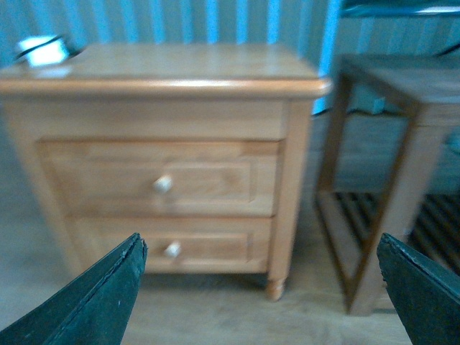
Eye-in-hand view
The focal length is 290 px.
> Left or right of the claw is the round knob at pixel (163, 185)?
left
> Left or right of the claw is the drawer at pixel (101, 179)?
left
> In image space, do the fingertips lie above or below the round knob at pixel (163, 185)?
below
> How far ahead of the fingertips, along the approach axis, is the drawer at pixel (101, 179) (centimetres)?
32.8
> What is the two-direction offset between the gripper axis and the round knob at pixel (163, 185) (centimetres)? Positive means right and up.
-11.9, -17.9
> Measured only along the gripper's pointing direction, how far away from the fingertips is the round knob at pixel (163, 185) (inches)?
12.7
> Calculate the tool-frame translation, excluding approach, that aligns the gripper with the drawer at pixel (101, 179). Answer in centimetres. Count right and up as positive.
-22.2, -17.0
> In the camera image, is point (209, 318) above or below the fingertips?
below
